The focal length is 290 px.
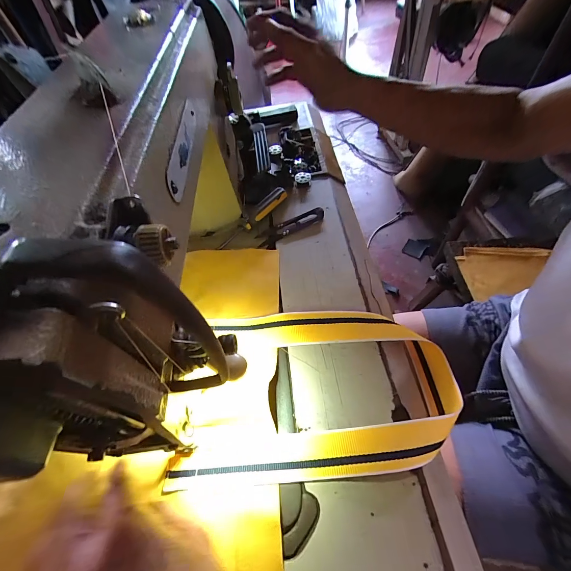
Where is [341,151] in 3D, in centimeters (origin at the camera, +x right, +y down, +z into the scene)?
(36.7, -87.9, 187.7)

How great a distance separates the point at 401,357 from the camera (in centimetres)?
28.6

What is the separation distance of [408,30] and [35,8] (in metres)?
1.497

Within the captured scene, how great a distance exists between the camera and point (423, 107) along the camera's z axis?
14.98 inches

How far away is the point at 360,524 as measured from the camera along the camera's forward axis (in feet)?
0.692

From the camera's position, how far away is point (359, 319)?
299 millimetres

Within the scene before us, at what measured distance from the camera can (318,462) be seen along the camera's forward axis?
0.761 feet

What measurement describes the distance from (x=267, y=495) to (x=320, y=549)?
0.050 meters

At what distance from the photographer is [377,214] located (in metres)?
1.607

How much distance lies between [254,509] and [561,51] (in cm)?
102.9

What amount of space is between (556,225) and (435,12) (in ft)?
3.951

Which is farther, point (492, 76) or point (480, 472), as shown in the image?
point (492, 76)

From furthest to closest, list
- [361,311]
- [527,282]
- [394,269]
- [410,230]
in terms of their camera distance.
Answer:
[410,230] → [394,269] → [527,282] → [361,311]

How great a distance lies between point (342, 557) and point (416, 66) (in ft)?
6.219

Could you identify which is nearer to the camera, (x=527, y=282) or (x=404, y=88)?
(x=404, y=88)

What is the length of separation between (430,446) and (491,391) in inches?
8.87

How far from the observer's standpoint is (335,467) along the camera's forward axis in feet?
0.749

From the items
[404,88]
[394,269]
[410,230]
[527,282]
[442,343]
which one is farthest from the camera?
[410,230]

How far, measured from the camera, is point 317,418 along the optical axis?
0.254 meters

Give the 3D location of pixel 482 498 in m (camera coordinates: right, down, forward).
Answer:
(0.210, 0.228, 0.305)

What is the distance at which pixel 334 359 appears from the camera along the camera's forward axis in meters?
0.282

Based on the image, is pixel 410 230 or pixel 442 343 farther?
pixel 410 230

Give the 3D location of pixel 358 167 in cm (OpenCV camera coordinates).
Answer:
(44.7, -72.6, 175.9)
